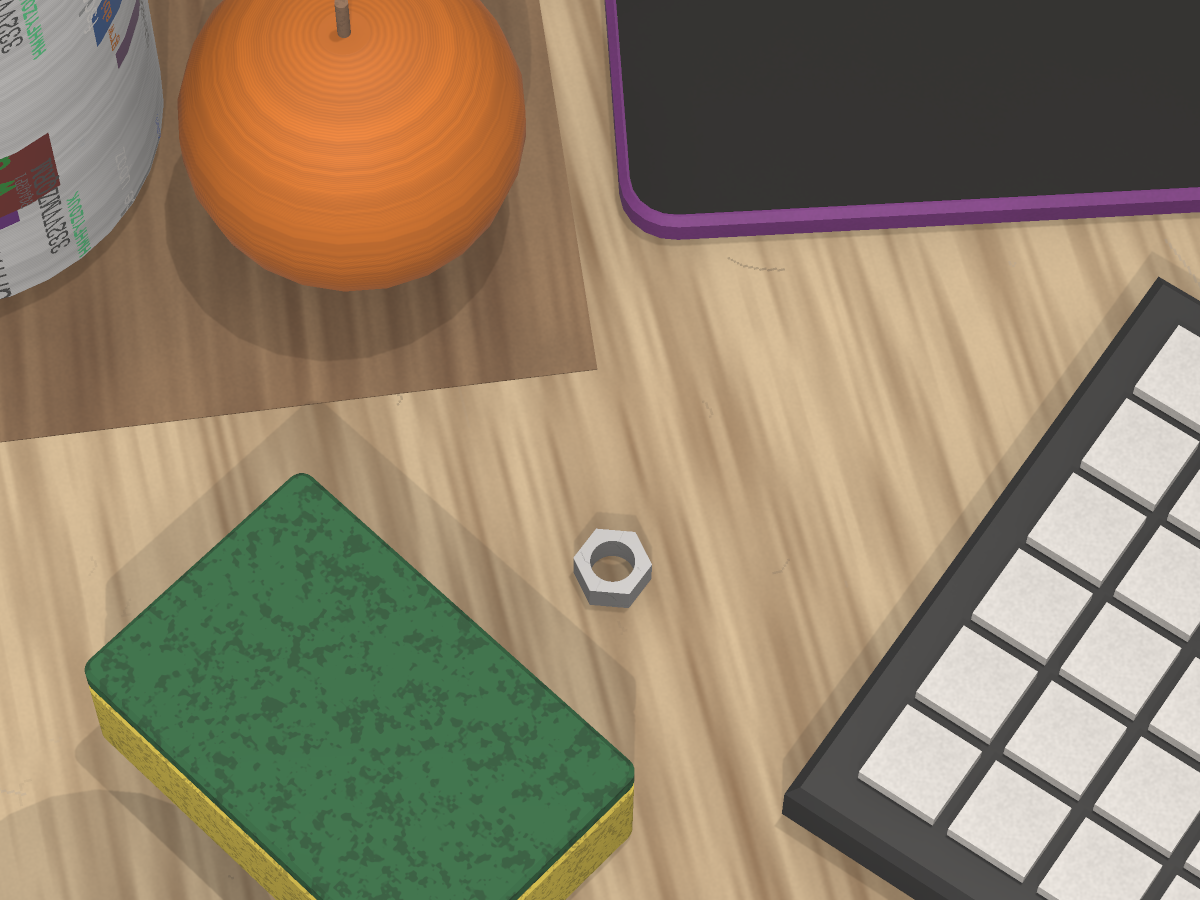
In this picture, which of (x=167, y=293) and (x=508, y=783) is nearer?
(x=508, y=783)

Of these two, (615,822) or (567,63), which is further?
(567,63)

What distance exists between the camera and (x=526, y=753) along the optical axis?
691 millimetres

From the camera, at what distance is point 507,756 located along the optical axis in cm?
69.0

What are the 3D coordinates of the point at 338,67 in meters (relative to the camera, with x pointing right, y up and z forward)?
(-0.048, 0.070, 0.718)

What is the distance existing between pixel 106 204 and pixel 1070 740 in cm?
21.1

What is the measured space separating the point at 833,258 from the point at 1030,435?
0.175 feet

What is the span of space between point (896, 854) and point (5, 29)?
0.215 m

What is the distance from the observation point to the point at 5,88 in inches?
27.47

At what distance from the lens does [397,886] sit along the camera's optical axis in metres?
0.680

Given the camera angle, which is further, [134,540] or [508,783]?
[134,540]

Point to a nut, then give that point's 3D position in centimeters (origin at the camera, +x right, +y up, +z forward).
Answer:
(612, 547), at (0.2, -1.8, 73.9)

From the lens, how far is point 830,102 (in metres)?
0.777

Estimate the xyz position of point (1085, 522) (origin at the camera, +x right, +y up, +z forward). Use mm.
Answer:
(90, -13, 727)

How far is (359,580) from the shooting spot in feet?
2.314

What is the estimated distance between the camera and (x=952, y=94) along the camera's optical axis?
77.8 cm

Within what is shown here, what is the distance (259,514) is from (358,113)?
7.5cm

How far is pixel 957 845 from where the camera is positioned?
0.702 meters
